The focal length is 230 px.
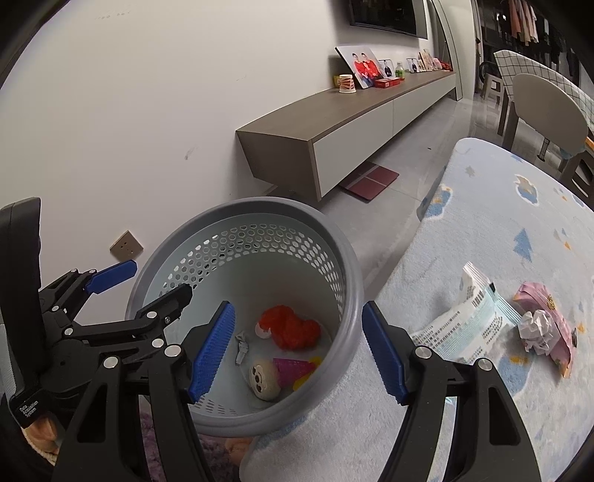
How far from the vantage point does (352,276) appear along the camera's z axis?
0.595 feet

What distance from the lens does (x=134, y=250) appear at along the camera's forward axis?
57.5 cm

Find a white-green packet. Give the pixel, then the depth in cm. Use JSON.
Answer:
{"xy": [468, 323], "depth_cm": 12.2}

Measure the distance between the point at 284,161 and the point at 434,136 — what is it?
123.5cm

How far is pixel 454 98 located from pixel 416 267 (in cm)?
302.4

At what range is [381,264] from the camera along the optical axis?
28.18 inches

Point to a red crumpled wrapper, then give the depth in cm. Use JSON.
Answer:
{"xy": [291, 330], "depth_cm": 37.8}

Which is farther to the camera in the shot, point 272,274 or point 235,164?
point 235,164

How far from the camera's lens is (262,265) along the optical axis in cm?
34.9

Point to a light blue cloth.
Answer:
(501, 230)

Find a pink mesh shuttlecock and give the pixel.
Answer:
(293, 367)

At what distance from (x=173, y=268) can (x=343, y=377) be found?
0.831 feet

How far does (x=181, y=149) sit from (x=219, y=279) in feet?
1.55

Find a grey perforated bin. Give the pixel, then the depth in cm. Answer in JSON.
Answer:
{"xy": [345, 260], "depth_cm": 19.2}

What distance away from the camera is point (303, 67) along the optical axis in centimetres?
69.8

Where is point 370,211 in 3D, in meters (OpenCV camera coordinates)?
(0.284, -0.165, 0.858)

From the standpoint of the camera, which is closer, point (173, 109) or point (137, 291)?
point (137, 291)

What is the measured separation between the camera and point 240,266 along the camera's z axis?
1.143ft

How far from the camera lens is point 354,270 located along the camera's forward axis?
18.5cm

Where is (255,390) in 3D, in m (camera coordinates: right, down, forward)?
(-0.074, 0.238, 0.337)

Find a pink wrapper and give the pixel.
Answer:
[564,346]

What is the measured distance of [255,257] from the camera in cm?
34.0

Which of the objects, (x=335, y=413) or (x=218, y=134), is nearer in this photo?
(x=335, y=413)
